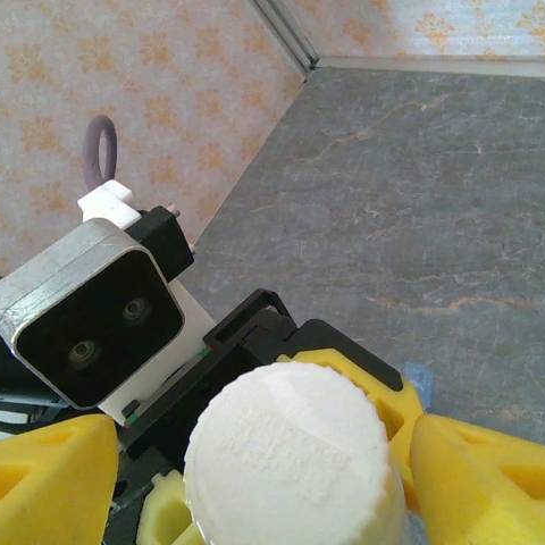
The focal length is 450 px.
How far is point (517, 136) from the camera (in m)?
0.484
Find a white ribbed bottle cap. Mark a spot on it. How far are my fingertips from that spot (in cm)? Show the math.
Where the fingertips would meet: at (265, 435), depth ~ 9.3 cm
White ribbed bottle cap: at (290, 466), depth ~ 8.3 cm
Ahead = object depth - fingertip depth = 8.3 - 9.3 = -1.0 cm
Right of the fingertips ~ 0.5 cm
Down from the fingertips ~ 0.2 cm
Total distance = sqrt(ahead**2 + right**2 + down**2) = sqrt((-1.0)**2 + 0.5**2 + 0.2**2) = 1.1 cm
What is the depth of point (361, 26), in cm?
67.6
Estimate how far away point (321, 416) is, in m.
0.088
